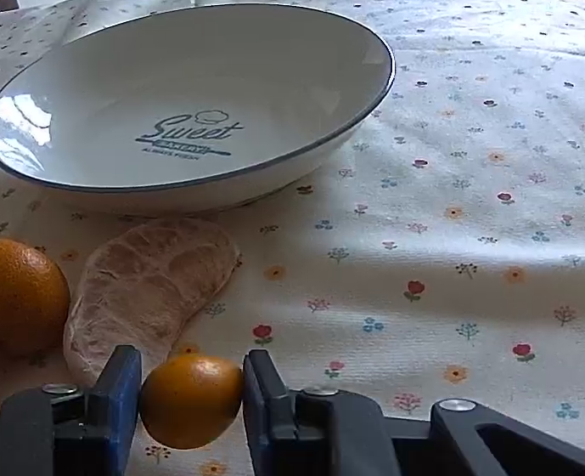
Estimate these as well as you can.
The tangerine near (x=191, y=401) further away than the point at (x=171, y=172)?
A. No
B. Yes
A
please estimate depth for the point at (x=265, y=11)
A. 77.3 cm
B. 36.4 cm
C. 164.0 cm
B
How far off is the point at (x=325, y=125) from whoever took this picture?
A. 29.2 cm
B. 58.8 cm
A
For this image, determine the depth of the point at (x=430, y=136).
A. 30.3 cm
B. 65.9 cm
A
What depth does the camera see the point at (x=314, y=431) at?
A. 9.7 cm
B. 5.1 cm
A
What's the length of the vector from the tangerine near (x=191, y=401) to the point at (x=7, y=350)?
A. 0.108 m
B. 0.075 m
A
